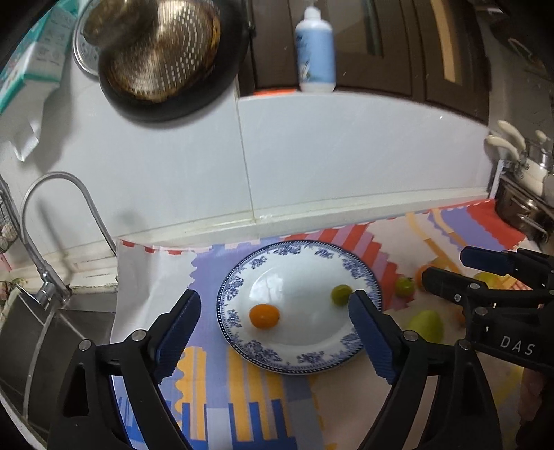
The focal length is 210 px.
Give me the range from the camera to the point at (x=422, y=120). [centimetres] 28.8 centimetres.
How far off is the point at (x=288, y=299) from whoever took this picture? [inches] It's 10.8 inches away.
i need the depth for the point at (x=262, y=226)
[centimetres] The point at (x=262, y=226) sits about 36.3 centimetres away.
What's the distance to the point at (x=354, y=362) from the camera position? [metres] 0.192 metres, roughly.
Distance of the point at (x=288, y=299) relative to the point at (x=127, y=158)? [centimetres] roughly 33.1 centimetres
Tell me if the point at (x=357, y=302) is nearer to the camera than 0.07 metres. No
